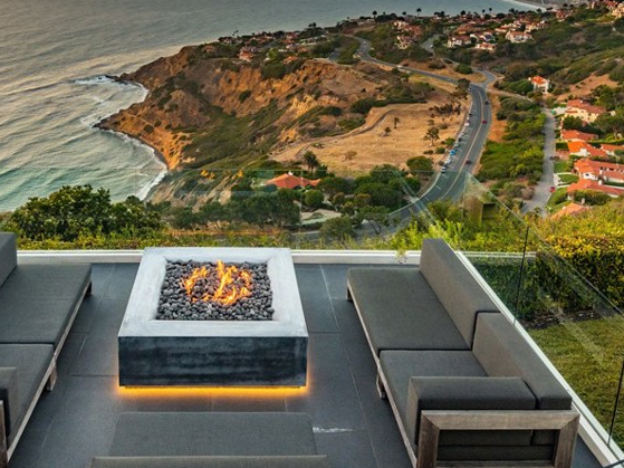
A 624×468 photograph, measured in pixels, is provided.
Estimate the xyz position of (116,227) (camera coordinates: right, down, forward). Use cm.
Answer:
(-200, -7, 698)

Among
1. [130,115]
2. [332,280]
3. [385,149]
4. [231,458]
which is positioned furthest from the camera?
[130,115]

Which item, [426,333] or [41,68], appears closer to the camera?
[426,333]

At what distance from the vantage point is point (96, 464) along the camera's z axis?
10.00ft

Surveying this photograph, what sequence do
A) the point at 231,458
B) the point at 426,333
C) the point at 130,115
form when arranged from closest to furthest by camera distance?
the point at 231,458 → the point at 426,333 → the point at 130,115

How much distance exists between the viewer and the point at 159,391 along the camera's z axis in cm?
474

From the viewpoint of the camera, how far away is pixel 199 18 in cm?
7256

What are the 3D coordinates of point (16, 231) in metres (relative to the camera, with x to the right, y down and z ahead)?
(-2.98, -0.02, 6.74)

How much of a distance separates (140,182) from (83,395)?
2.94 metres

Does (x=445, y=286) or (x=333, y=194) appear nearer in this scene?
(x=445, y=286)

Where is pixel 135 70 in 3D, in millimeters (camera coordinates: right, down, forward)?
(-13507, -12514, 51822)

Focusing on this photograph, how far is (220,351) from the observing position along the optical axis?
466 centimetres

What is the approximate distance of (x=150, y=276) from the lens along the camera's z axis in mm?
5512

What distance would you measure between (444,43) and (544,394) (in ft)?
144

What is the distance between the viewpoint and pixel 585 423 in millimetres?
4631

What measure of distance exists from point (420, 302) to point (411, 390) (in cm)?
145

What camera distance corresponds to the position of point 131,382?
185 inches

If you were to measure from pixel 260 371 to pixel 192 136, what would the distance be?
3780 centimetres

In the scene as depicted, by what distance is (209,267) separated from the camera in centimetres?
583

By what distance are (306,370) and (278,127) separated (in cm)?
3428

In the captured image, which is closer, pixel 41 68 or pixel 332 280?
pixel 332 280

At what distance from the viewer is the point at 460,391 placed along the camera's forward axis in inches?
151

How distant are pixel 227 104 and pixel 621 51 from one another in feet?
69.6
